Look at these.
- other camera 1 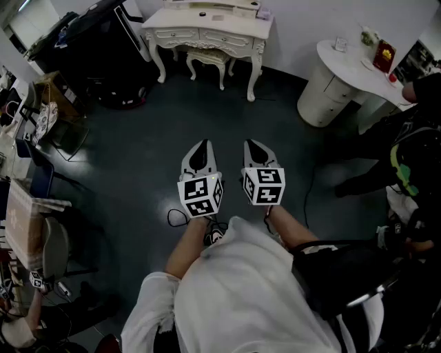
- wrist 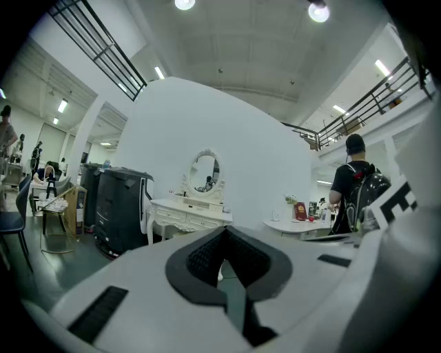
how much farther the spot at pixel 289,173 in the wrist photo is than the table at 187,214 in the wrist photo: 0.4 meters
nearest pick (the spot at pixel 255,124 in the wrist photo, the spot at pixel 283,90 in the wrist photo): the spot at pixel 255,124 in the wrist photo
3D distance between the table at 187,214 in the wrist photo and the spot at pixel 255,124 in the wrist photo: 1.6 meters
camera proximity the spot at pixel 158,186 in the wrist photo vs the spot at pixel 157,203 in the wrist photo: the spot at pixel 157,203 in the wrist photo
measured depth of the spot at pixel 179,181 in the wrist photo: 1.5 meters
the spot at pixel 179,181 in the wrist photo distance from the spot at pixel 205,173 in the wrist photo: 0.4 meters
